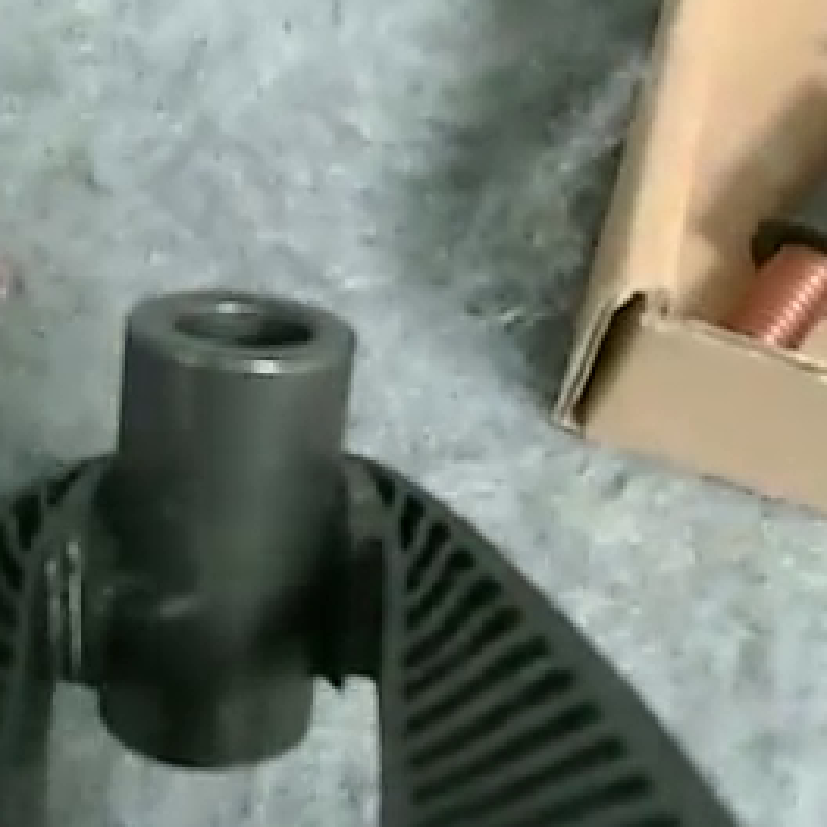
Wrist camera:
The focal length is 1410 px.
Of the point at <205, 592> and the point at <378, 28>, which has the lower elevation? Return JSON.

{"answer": "point at <378, 28>"}

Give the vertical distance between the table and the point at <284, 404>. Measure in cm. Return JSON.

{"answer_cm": 6.4}

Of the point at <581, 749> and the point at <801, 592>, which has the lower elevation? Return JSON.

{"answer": "point at <801, 592>"}

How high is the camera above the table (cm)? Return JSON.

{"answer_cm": 16.5}

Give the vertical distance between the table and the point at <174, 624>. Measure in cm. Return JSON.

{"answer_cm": 5.4}

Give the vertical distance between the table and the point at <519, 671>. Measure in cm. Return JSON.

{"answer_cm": 6.7}

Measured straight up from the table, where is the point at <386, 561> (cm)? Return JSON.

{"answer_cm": 5.5}

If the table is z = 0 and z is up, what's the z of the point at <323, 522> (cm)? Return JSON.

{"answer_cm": 5.3}

